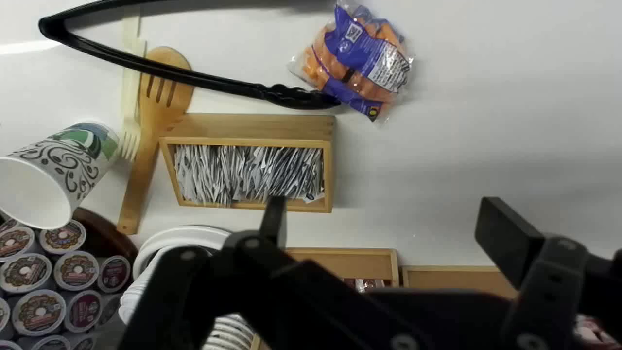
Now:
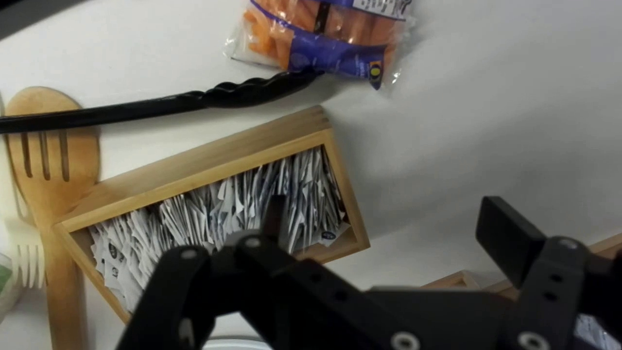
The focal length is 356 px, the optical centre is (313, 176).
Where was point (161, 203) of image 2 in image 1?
[221, 146]
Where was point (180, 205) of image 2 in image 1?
[231, 151]
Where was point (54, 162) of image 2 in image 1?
[164, 93]
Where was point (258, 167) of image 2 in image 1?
[281, 147]
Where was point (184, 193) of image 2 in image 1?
[236, 146]
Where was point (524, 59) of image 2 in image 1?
[476, 134]
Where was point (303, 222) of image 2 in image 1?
[296, 185]
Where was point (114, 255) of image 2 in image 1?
[186, 164]
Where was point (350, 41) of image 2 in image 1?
[360, 93]
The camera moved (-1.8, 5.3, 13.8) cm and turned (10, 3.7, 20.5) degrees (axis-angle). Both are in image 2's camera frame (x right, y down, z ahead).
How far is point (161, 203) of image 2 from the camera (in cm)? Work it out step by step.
Same point in image 1: (221, 146)
Lens distortion: small
Corrected for the turn = (221, 146) rotated by (-10, -3.7, -20.5) degrees = (202, 246)
Disparity in y = 246 - 203 = 43 px
Pixels from centre = 246 - 176 = 70 px
Depth = (focal length · move down - pixels from centre · move ahead) / disparity = (356 · 5.3 - 70 · 13.8) / 43 = (1886.8 - 966) / 43 = 920.8 / 43 = 21.4 cm
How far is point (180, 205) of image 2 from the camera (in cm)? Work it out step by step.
Same point in image 1: (231, 151)
Lens distortion: small
Corrected for the turn = (231, 151) rotated by (-10, -3.7, -20.5) degrees = (213, 248)
Disparity in y = 248 - 205 = 43 px
Pixels from centre = 248 - 176 = 72 px
Depth = (focal length · move down - pixels from centre · move ahead) / disparity = (356 · 5.3 - 72 · 13.8) / 43 = (1886.8 - 993.6) / 43 = 893.2 / 43 = 20.8 cm
